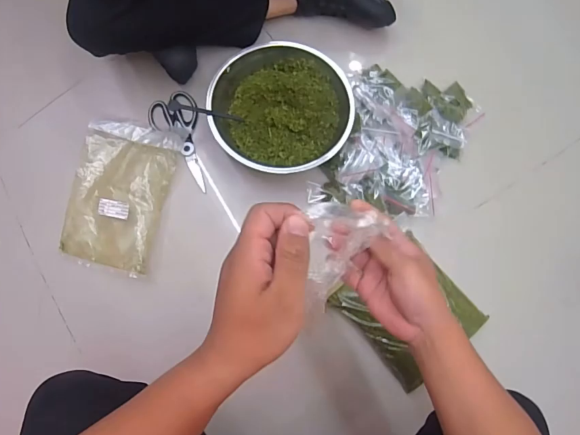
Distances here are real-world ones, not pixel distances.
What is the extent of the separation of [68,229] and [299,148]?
43.0 centimetres

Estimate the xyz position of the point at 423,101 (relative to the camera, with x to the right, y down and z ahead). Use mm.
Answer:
(245, -215, 713)

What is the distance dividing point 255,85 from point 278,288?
0.481 metres

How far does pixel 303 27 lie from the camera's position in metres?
0.756

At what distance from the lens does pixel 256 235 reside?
0.302 m

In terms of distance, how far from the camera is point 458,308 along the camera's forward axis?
635 millimetres

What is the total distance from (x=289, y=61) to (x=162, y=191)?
0.314m

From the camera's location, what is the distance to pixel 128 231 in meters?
0.661

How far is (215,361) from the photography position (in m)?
0.281

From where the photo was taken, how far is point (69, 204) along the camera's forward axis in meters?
0.687

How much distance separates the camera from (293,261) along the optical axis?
293mm

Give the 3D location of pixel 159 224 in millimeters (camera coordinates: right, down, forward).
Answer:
(-221, 10, 688)

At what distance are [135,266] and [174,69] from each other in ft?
1.124

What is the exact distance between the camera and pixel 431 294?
39.5 centimetres

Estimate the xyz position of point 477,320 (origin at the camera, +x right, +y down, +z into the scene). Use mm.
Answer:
(316, 156, 632)

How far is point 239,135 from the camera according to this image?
2.264 ft
